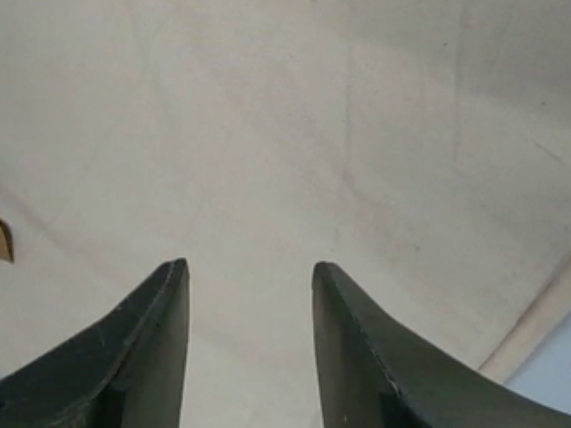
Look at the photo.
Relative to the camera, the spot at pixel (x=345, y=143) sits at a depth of 21.9 cm.
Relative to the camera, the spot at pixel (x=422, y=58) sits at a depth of 18.9 cm.
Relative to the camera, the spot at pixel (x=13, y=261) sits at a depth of 40.6 cm.
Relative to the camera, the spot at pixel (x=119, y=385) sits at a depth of 8.1 cm.
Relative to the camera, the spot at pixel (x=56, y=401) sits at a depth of 7.5 cm.
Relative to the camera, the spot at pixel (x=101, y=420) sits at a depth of 7.0 cm.
